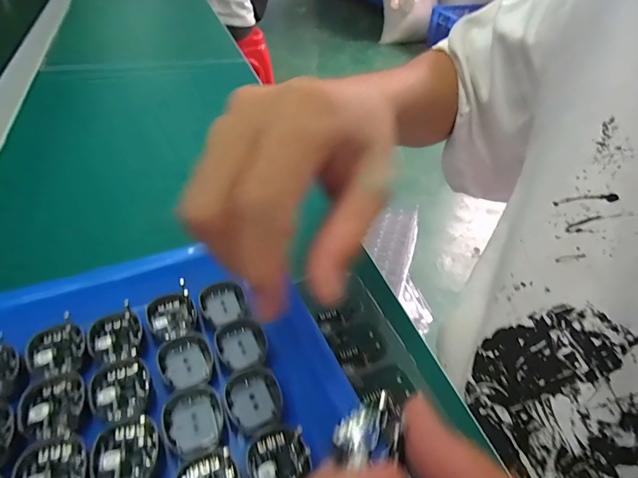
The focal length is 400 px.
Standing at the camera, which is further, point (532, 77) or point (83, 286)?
point (532, 77)

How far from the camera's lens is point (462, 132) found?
340 millimetres

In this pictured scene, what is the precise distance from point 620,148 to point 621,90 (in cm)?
2.7

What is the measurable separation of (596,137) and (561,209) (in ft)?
0.13

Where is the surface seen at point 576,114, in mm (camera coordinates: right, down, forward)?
(135, -66, 211)

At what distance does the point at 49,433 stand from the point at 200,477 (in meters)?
0.07

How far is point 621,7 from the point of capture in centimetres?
19.2

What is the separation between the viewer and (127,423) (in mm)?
172

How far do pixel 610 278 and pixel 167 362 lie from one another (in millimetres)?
224

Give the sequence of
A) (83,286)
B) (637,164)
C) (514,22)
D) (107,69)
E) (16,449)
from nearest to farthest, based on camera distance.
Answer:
(16,449) → (637,164) → (83,286) → (514,22) → (107,69)

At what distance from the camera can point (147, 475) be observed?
0.16 m

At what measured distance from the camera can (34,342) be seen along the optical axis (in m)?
0.20

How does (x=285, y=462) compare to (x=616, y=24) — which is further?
(x=616, y=24)

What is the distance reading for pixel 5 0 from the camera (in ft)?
5.21

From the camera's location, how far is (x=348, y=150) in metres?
0.15

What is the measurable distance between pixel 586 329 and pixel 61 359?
0.27 metres

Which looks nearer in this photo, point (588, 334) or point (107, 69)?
point (588, 334)

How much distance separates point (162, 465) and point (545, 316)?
0.20 metres

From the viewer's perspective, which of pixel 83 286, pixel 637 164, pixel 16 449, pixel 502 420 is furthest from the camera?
pixel 502 420

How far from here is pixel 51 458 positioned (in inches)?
6.29

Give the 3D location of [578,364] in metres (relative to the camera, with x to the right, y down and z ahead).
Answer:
(0.141, 0.068, 0.218)

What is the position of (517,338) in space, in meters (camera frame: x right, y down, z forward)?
(0.116, 0.058, 0.235)

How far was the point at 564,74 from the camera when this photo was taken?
0.23 meters
